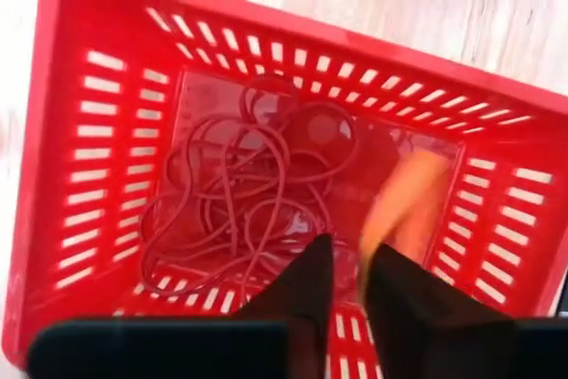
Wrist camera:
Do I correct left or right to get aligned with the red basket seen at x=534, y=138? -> right
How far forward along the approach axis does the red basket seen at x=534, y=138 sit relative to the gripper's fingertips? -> 1.1 centimeters
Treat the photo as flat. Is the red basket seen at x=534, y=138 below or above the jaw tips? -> above
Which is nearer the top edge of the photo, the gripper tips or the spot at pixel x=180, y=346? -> the gripper tips
